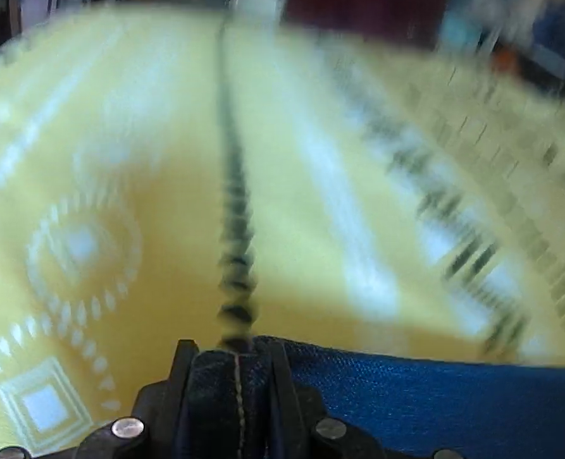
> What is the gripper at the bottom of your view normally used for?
It is normally used for grasping and holding objects.
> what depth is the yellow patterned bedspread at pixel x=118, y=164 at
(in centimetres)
26.8
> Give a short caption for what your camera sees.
Gripper holding dark blue fabric
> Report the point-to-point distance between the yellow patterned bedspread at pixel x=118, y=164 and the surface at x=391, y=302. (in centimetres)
21.4
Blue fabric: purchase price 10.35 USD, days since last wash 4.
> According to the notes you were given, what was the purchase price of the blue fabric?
10.35 USD
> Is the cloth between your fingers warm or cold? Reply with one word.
Unknown
